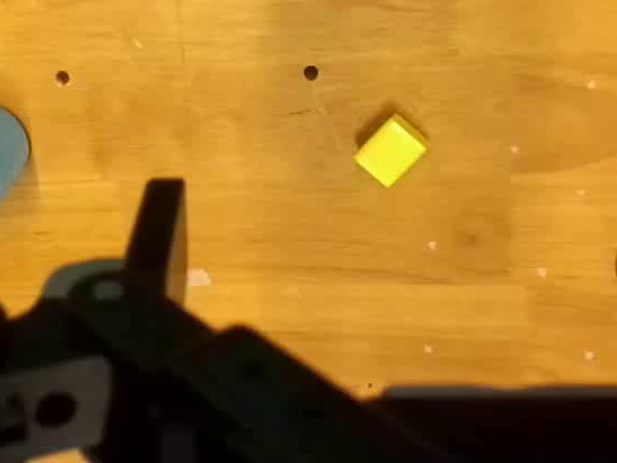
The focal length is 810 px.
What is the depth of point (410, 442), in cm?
7.6
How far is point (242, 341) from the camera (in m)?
0.095
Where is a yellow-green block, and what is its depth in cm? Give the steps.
Position in the image: (398, 145)
Edges: (370, 173), (413, 128)
Span in pixels = √((413 − 370)² + (173 − 128)²) = 62 px
Real span ≈ 3.8 cm
Depth = focal length × real span ÷ span in pixels = 810 × 3.8 ÷ 62 = 49.6 cm
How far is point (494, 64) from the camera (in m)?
0.484
